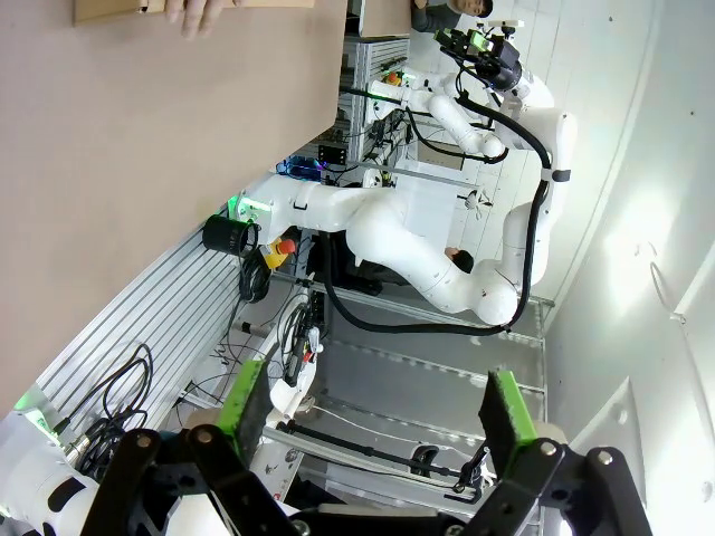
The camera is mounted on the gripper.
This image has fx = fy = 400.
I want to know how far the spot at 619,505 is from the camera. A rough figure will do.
Maybe 0.07 m.
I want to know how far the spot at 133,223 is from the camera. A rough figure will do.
Maybe 0.44 m.
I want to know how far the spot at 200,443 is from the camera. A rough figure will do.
Maybe 0.09 m.
